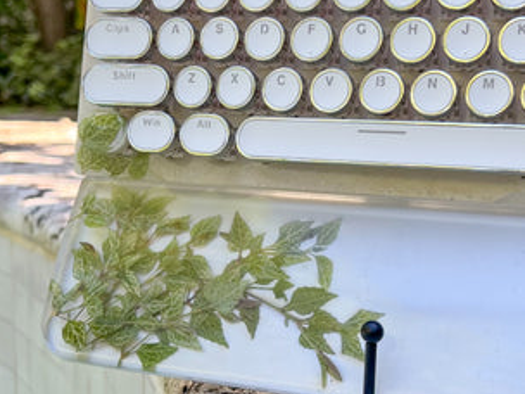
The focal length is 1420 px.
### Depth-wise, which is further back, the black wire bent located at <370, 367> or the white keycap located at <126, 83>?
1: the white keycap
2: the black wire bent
1

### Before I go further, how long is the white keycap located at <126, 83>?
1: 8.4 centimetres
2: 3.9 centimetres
2

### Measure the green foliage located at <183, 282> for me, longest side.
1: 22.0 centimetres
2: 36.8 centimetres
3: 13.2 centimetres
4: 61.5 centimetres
3

